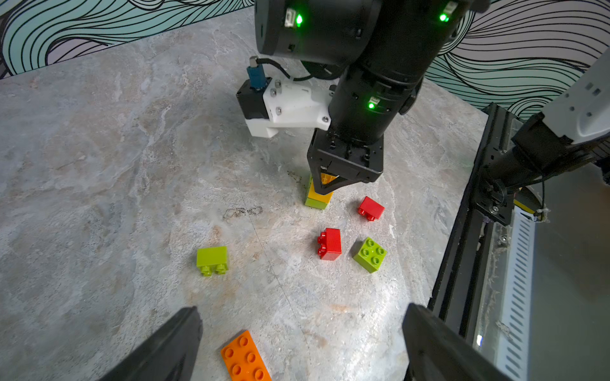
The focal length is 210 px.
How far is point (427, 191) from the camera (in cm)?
39.3
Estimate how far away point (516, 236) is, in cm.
37.7
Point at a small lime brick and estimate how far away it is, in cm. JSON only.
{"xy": [369, 257], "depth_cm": 29.0}
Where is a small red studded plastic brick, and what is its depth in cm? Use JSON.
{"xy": [329, 240], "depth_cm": 27.8}
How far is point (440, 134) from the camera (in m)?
0.48
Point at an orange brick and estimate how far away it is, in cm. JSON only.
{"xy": [242, 359], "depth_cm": 21.8}
